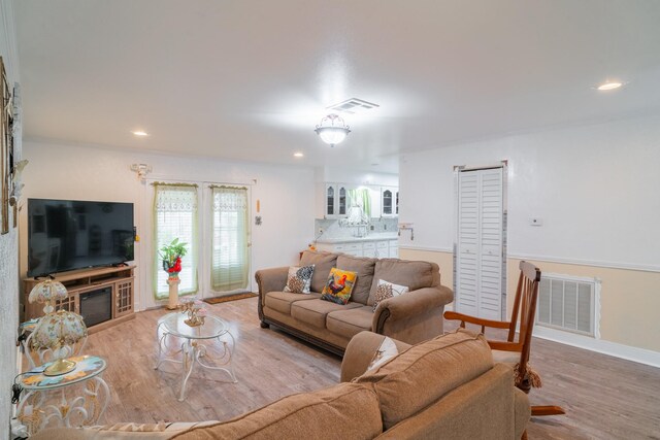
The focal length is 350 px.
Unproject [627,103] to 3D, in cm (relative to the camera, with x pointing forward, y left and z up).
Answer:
(312, -264, 104)

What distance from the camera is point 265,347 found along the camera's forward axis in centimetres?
377

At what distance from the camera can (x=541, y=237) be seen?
4.11 metres

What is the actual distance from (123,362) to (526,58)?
13.8 ft

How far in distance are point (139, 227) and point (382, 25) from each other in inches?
186

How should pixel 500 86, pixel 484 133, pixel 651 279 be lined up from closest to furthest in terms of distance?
pixel 500 86 → pixel 651 279 → pixel 484 133

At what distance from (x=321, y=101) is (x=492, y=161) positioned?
2.65m

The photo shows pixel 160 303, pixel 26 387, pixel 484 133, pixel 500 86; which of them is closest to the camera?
pixel 26 387

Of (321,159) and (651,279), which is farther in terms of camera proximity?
(321,159)

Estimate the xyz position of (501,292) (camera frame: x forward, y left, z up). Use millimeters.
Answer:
(4434, -2172, -913)

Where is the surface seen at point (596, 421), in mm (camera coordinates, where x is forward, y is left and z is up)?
(2445, -1860, -1410)

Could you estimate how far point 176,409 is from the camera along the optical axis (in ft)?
8.55

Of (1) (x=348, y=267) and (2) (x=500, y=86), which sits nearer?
(2) (x=500, y=86)

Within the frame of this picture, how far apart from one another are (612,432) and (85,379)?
325 cm

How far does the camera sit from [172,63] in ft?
7.45

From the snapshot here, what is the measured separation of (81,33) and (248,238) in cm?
466

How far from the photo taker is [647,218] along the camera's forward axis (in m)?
3.45

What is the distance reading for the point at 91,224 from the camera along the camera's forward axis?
4383 millimetres

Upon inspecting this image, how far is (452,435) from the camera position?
109 centimetres

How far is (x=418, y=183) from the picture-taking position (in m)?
5.32

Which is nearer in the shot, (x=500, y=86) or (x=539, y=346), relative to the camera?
(x=500, y=86)

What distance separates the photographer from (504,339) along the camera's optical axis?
4.04 m

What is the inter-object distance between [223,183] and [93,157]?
6.20ft
